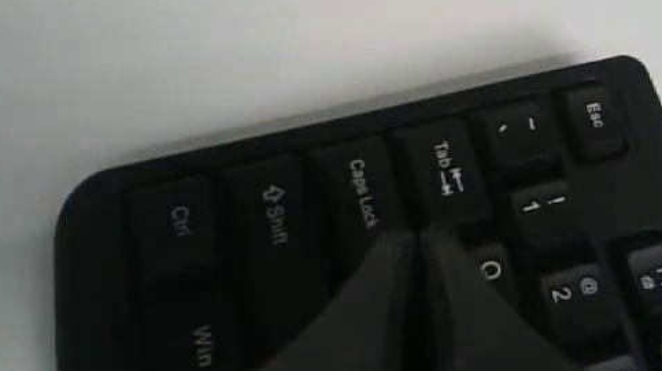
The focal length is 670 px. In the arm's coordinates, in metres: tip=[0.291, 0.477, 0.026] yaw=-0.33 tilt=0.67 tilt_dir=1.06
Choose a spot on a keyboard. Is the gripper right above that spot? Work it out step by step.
Keyboard: pixel (313, 203)
Going straight down, the gripper lands at: (388, 314)
Gap right in the picture ≈ -0.019 m
Gap up in the picture ≈ 0.022 m
Picture right, in the arm's axes = (cos(yaw), sin(yaw)) = (cos(-0.33), sin(-0.33)) = (0.946, -0.324)
Picture up, in the arm's axes = (-sin(yaw), cos(yaw)) = (0.324, 0.946)
Move = gap right * picture right + gap up * picture up = -0.019 * (0.946, -0.324) + 0.022 * (0.324, 0.946) = (-0.011, 0.027) m
Goal = tip + move = (0.291, 0.477) + (-0.011, 0.027) = (0.280, 0.504) m
Length of the move = sqrt((-0.011)^2 + 0.027^2) = 0.029 m
Lined up (within 0.02 m)? 0.029 >= 0.02, so no
